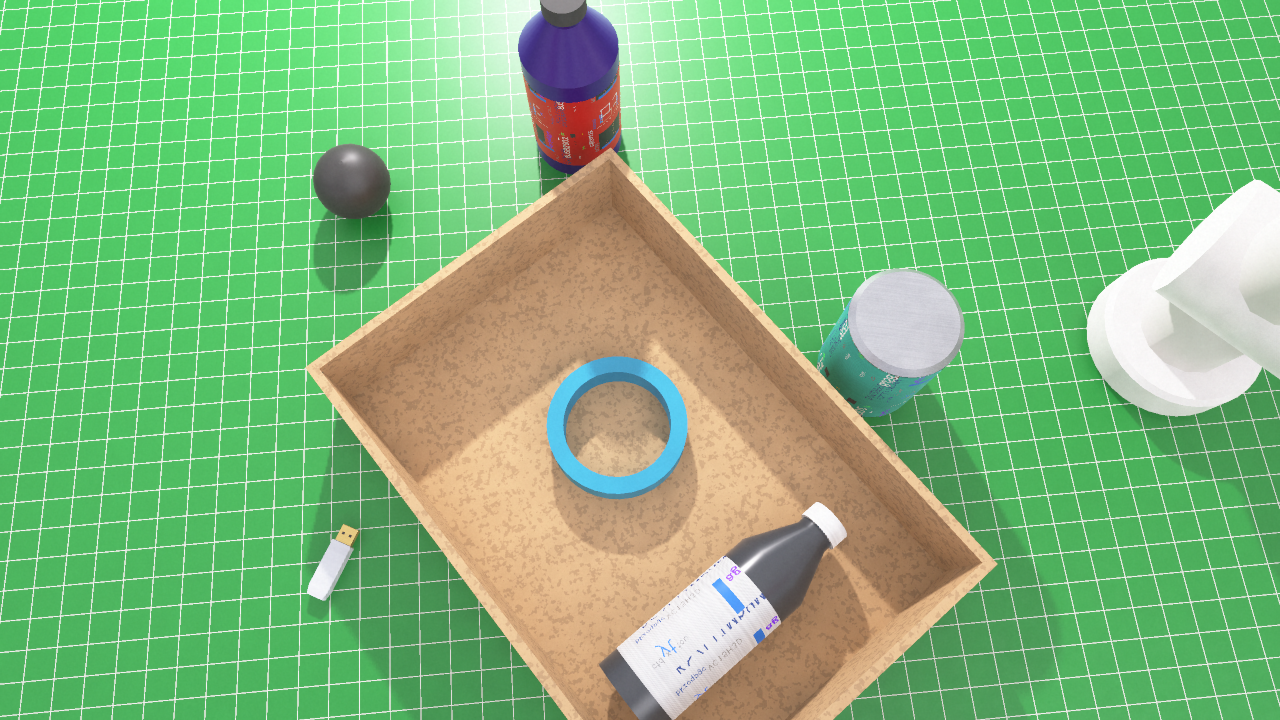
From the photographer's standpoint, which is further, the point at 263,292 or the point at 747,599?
the point at 263,292

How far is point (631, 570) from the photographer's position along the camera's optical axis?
2.022ft

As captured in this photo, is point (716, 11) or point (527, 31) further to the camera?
point (716, 11)

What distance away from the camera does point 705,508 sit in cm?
63.0

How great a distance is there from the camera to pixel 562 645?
0.601 meters

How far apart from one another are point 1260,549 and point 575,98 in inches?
22.69

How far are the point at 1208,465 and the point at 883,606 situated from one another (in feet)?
0.868

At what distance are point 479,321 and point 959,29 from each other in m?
0.477

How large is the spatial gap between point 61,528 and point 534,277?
380 millimetres

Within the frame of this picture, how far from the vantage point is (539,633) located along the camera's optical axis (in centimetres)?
60.3

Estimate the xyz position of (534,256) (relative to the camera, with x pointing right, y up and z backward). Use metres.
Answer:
(-0.081, 0.079, -0.677)

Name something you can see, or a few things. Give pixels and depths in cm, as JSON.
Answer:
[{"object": "plug", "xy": [333, 563], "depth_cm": 61.2}, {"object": "bottle", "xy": [571, 83], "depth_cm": 60.1}]

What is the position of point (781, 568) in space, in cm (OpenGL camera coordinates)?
(9.0, -13.2, -56.3)

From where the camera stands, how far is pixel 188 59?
2.448ft

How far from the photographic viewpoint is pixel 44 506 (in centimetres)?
63.2

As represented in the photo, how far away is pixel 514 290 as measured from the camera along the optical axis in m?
0.680

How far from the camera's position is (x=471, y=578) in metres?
0.544

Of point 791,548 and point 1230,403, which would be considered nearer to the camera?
point 791,548
